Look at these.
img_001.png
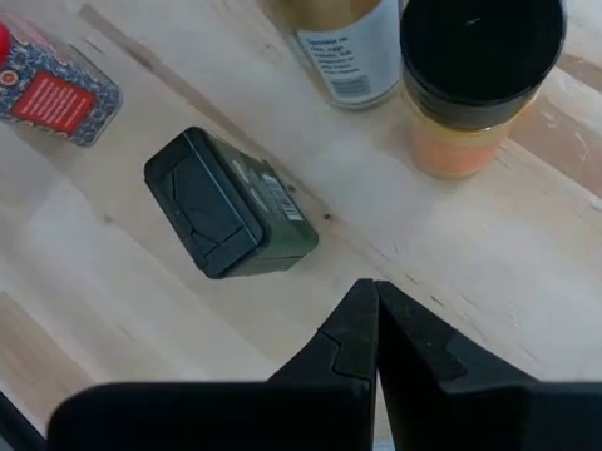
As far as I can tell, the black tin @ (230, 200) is 0.161 m from the camera.
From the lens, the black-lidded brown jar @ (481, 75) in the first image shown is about 0.107 m away.
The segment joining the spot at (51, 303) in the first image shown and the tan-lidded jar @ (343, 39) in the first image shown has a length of 0.251 m.
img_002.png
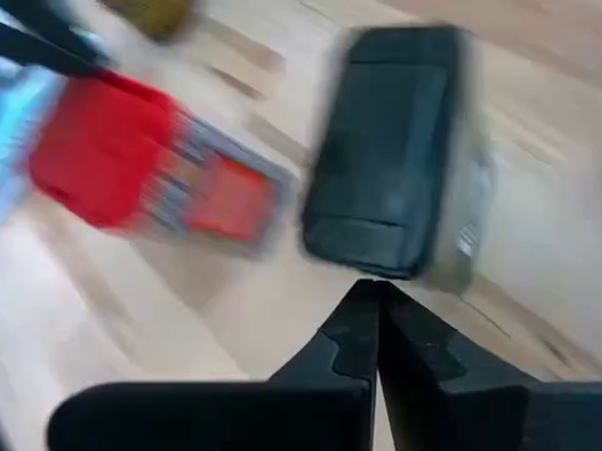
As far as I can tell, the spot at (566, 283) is 0.133 m from the camera.
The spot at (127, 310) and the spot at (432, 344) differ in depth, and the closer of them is the spot at (432, 344).
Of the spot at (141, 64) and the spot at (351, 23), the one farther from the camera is the spot at (141, 64).
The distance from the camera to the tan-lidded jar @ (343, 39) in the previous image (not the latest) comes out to 0.154 m.
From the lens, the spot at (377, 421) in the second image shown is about 0.154 m away.
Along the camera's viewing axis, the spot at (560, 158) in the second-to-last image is 0.198 m out.
